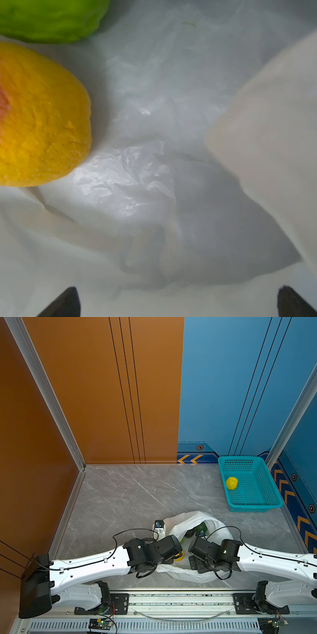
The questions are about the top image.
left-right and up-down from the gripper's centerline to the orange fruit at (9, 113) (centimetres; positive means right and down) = [-6, -7]
